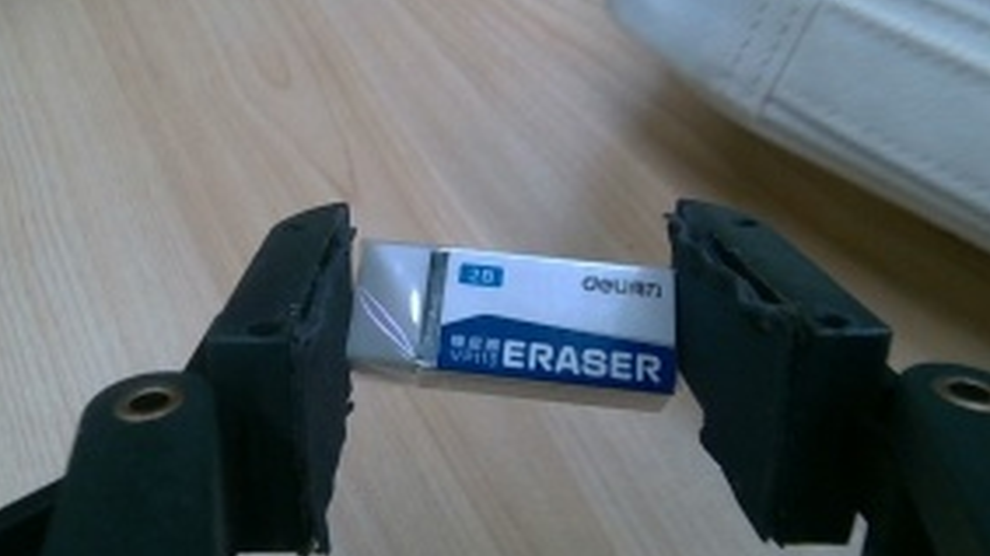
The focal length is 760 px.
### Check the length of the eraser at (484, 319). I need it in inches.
Looks like 1.4 in.

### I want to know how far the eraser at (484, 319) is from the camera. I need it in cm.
The depth is 8.6 cm.

